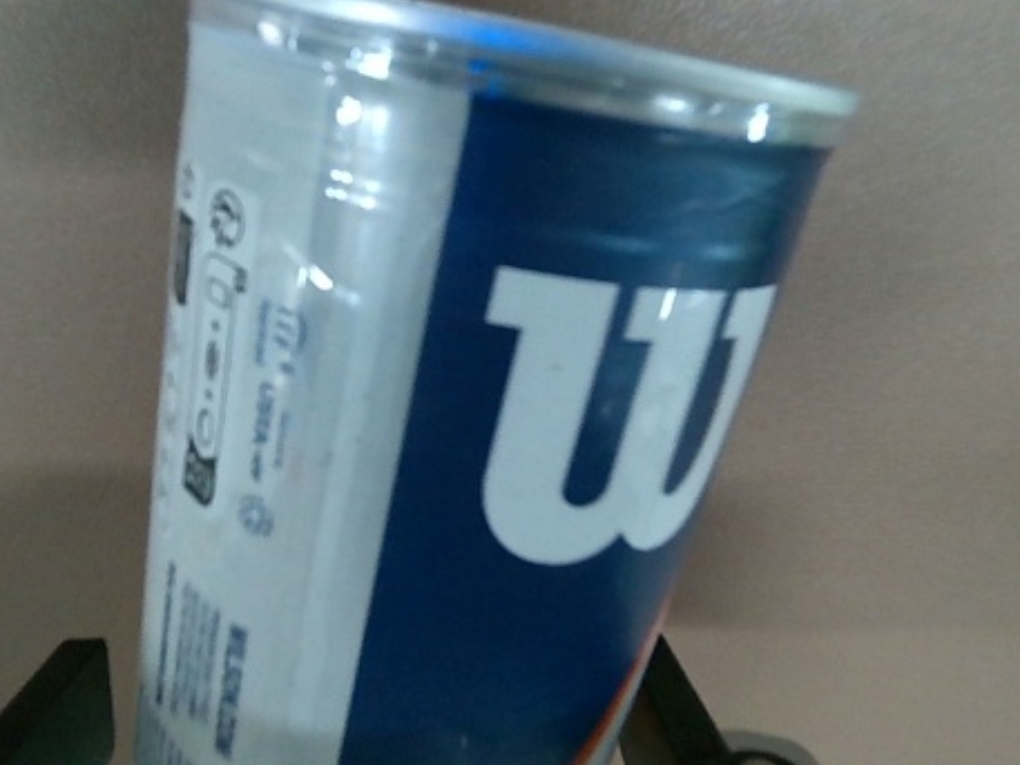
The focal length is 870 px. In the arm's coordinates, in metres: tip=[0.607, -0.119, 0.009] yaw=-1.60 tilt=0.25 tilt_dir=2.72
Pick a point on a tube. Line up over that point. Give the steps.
Tube: pixel (364, 737)
Where the gripper would land: (372, 618)
Gap right in the image: about 0.008 m
Gap up in the image: about 0.031 m (measured parallel to the ground, though from here the point appears below the landing spot)
Image right, in the arm's axes = (cos(yaw), sin(yaw)) = (cos(-1.60), sin(-1.60)) = (-0.029, -1.000)
Image up, in the arm's axes = (-sin(yaw), cos(yaw)) = (1.000, -0.029)
Move = gap right * image right + gap up * image up = 0.008 * (-0.029, -1.000) + 0.031 * (1.000, -0.029) = (0.031, -0.009) m
Target = tip + move = (0.607, -0.119) + (0.031, -0.009) = (0.638, -0.128) m
Distance to move = sqrt(0.031^2 + (-0.009)^2) = 0.032 m
Lined up before moving (within 0.02 m)? 0.032 >= 0.02, so no
